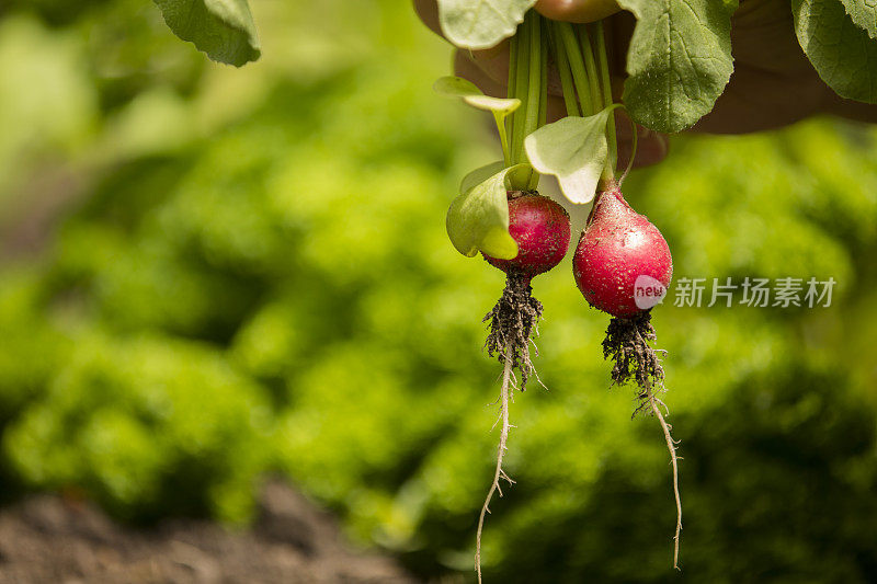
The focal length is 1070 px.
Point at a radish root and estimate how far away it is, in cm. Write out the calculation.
Location: (647, 380)
Edge pixels: (625, 319), (678, 569)
Size in pixels = √((678 − 625)² + (569 − 319)²) = 256 px
Real size ≈ 6.7 cm
Distance from the camera = focal length × real size ÷ size in pixels = 1070 × 6.7 ÷ 256 = 28.0 cm
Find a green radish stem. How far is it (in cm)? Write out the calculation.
Location: (534, 88)
Edge pixels: (530, 186), (534, 13)
Size in pixels = √((534 − 530)² + (186 − 13)²) = 173 px
Real size ≈ 4.4 cm
Distance from the camera = focal length × real size ÷ size in pixels = 1070 × 4.4 ÷ 173 = 27.2 cm
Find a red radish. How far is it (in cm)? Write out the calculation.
Location: (619, 256)
Edge pixels: (615, 186), (623, 317)
Size in pixels = √((623 − 615)² + (317 − 186)²) = 131 px
Real size ≈ 3.3 cm
Distance from the camera = focal length × real size ÷ size in pixels = 1070 × 3.3 ÷ 131 = 27.0 cm
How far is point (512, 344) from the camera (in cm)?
28.2
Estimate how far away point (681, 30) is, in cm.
24.7
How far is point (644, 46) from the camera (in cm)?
24.5
